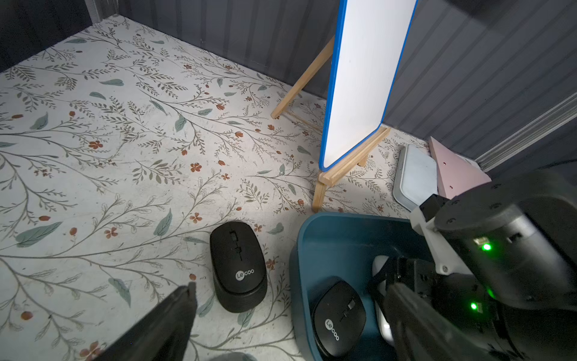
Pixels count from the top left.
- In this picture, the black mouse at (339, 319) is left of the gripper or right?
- right
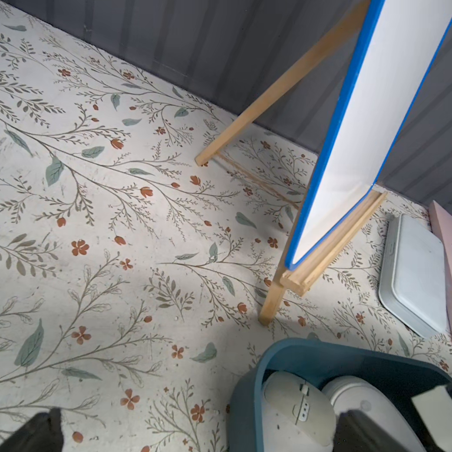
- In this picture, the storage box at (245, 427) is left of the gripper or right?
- right
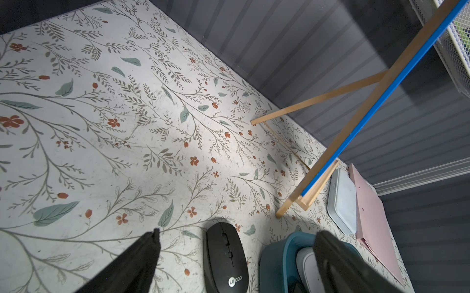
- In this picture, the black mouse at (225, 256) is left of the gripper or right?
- left
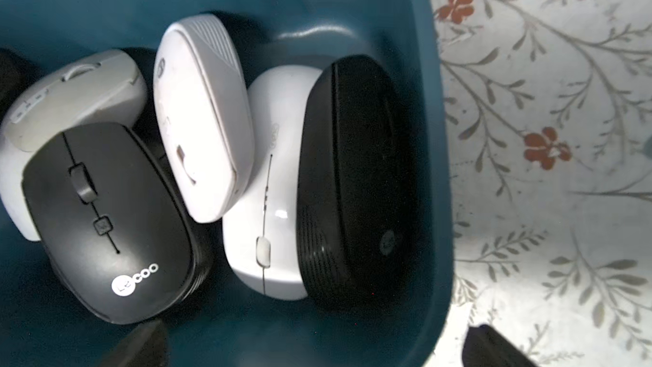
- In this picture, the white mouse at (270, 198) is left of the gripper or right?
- left
